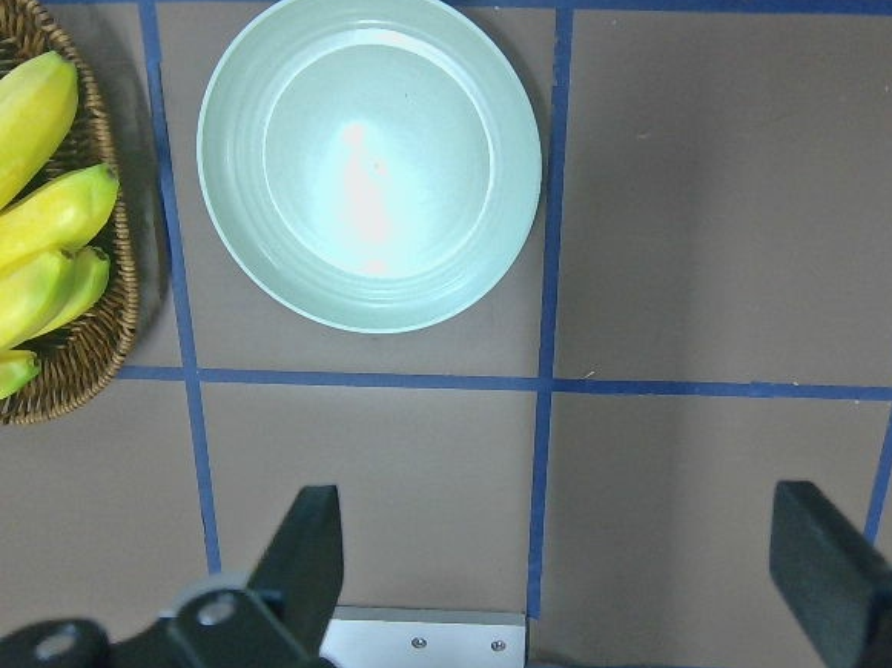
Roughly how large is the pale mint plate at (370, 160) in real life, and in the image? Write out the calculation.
Physical span ≈ 19.6 cm
Edges: (212, 79), (527, 236)
Span in pixels = √((527 - 212)² + (236 - 79)²) = 352 px
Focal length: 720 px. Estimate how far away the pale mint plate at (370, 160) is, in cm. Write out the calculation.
Distance from the camera = focal length · physical span / span in pixels = 720 · 19.6 / 352 = 40.1 cm
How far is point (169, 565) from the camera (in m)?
0.541
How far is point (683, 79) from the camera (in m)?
0.416
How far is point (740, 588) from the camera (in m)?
0.538
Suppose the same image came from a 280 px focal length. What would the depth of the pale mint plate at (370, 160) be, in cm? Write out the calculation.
Distance from the camera = focal length · physical span / span in pixels = 280 · 19.6 / 352 = 15.6 cm
